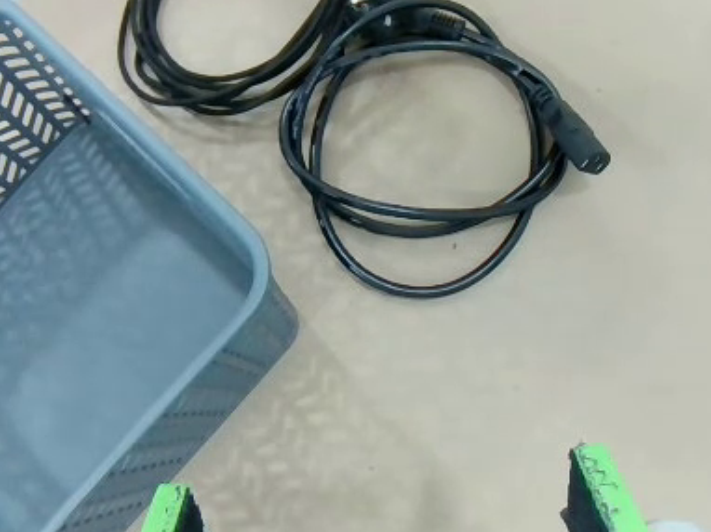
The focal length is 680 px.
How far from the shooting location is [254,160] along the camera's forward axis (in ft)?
1.274

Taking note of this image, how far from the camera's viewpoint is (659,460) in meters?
0.329

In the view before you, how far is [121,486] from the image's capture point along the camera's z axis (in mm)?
267

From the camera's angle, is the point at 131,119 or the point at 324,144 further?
the point at 324,144

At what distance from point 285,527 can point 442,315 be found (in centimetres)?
14.2

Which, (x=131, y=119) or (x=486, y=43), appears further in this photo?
(x=486, y=43)

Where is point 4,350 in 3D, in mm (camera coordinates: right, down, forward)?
(-217, 52, 376)

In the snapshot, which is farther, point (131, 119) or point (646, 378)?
point (646, 378)

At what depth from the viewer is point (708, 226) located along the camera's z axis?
354mm

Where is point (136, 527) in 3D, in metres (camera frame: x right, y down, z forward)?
(-0.124, 0.146, 0.346)

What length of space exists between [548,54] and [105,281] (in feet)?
0.976

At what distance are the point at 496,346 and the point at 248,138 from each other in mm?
186

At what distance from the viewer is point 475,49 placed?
0.366 m

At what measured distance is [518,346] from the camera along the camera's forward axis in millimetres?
351

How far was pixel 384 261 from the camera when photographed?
1.206 ft

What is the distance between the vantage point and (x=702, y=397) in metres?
0.334

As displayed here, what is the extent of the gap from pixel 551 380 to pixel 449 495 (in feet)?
0.268
